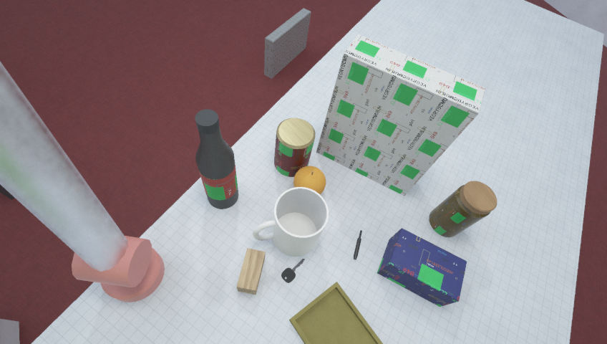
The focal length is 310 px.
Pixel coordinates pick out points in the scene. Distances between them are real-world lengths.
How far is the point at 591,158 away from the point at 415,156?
2199mm

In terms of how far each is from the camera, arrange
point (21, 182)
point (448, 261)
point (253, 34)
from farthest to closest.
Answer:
point (253, 34) → point (448, 261) → point (21, 182)

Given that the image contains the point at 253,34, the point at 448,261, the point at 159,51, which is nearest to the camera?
the point at 448,261

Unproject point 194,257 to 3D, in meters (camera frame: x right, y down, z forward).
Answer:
(-0.192, 0.150, 0.539)

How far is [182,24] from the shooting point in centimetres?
216.4

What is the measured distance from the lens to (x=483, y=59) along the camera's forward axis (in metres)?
0.957

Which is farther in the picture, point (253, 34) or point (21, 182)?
point (253, 34)

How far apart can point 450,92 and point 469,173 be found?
33.6 centimetres

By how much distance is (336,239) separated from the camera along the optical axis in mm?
590

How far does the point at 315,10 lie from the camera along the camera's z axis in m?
2.464

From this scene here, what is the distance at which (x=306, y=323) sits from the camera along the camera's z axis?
19.85 inches

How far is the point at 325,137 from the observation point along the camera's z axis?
637mm

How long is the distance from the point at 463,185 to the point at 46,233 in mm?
1624

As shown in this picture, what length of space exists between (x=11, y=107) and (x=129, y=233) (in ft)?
4.387

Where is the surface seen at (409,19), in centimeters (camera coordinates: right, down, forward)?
(35.1, -50.6, 102.0)

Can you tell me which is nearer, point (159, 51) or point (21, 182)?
point (21, 182)

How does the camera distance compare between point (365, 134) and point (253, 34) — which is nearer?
point (365, 134)

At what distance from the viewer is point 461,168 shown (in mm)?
720

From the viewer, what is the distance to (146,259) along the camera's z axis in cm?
45.2

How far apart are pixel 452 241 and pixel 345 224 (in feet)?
0.722

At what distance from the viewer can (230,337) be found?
483 millimetres

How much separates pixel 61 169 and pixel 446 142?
0.506 metres

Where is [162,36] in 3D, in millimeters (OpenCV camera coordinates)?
(-958, -920, 2076)
